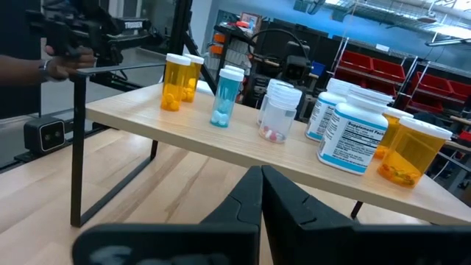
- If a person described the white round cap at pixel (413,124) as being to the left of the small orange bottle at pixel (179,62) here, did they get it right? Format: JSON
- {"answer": "no"}
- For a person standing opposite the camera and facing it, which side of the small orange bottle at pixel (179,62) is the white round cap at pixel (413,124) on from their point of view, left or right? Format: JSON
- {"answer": "left"}
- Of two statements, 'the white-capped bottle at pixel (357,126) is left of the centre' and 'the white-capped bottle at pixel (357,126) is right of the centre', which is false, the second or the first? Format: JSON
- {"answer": "the first"}
